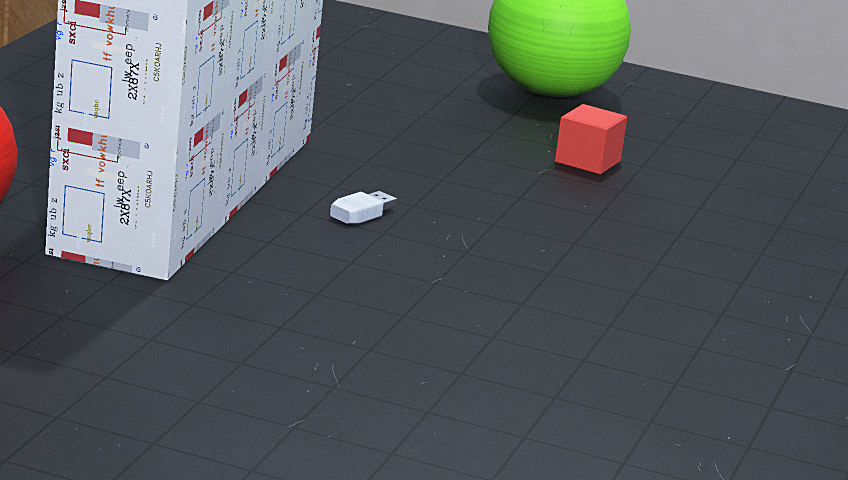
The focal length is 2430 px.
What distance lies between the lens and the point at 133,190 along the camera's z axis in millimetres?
1080

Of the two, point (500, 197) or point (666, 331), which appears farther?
point (500, 197)

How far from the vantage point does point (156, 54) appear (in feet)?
3.46

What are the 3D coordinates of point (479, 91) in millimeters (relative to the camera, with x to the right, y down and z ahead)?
(32, -84, 1380)

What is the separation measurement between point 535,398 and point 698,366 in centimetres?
8.8

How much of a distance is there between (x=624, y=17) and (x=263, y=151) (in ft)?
0.87

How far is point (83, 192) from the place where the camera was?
3.568 ft

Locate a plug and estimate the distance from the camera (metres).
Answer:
(361, 207), 1.177 metres

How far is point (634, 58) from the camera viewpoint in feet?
12.32

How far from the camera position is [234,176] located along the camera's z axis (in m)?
1.16

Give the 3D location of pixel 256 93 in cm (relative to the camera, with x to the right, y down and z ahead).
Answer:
(-8.1, -7.0, 116.8)

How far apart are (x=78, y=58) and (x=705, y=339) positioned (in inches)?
12.08

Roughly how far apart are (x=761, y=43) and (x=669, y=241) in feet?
8.32

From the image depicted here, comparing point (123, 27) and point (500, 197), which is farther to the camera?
point (500, 197)

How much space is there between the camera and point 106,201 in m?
1.09

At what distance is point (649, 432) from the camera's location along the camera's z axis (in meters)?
1.00

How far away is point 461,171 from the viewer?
1260mm

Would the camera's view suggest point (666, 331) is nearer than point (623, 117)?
Yes
